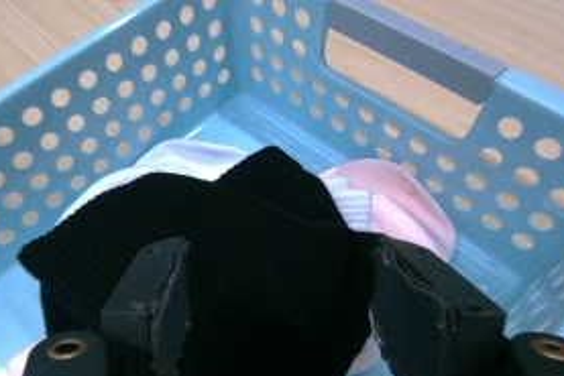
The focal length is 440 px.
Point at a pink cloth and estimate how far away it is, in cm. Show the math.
Position in the image: (408, 218)
Edges: (350, 163), (447, 259)
Apparent size = √((447 − 350)² + (259 − 163)²) = 136 px
True size ≈ 6.7 cm
Distance from the camera = focal length × true size ÷ apparent size = 440 × 6.7 ÷ 136 = 21.7 cm
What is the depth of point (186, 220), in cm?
16.6
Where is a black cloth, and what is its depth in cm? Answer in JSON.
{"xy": [279, 259], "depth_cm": 15.3}
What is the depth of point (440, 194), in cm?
21.0
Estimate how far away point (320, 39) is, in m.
0.21
